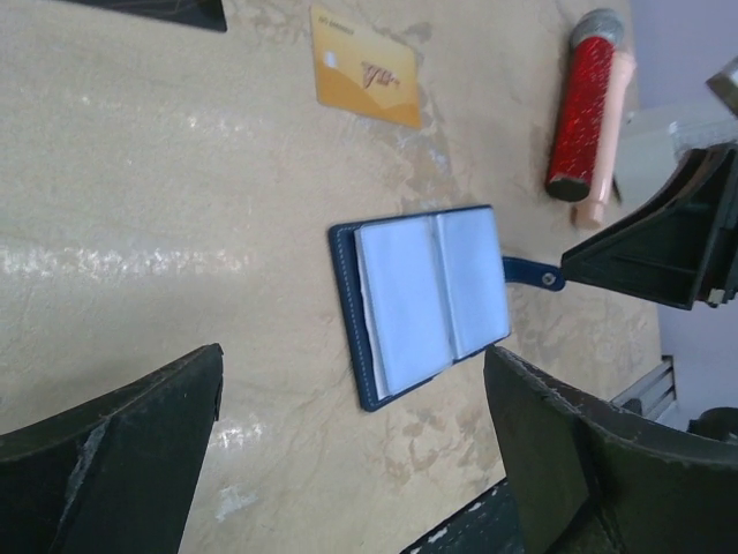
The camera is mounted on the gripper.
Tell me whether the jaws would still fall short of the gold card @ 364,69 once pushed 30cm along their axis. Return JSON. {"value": false}
